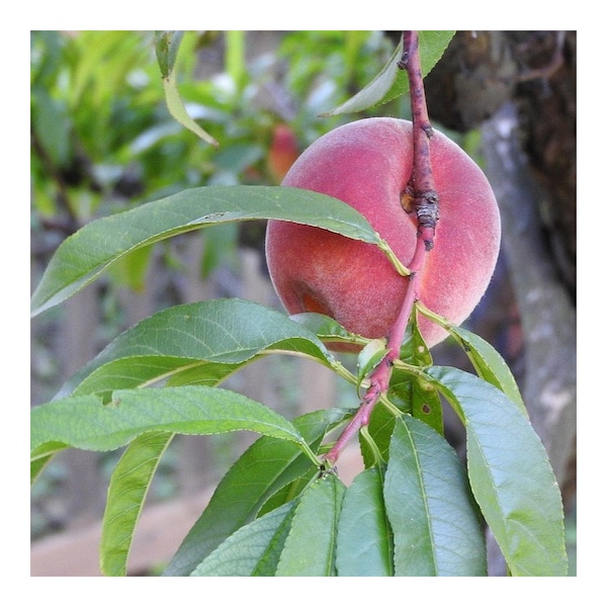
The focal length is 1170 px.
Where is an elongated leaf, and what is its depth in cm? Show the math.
Position in the image: (186, 219)
Edge pixels: (47, 267), (350, 206)
Size in the image = √((350 - 47)² + (267 - 206)²) = 309 px
Actual size ≈ 8.9 cm
Distance = focal length · actual size / size in the image = 1170 · 8.9 / 309 = 33.7 cm
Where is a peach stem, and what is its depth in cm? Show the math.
Position in the image: (422, 241)
Edge pixels: (331, 465), (416, 31)
Size in the image = √((416 - 331)² + (465 - 31)²) = 442 px
Actual size ≈ 13.6 cm
Distance = focal length · actual size / size in the image = 1170 · 13.6 / 442 = 36.0 cm
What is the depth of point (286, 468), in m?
0.35
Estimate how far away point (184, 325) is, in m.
0.34
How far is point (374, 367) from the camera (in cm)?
33.8
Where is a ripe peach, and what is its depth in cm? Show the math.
Position in the image: (377, 197)
Edge pixels: (266, 254), (497, 209)
Size in the image = √((497 - 266)² + (254 - 209)²) = 235 px
Actual size ≈ 7.3 cm
Distance = focal length · actual size / size in the image = 1170 · 7.3 / 235 = 36.3 cm
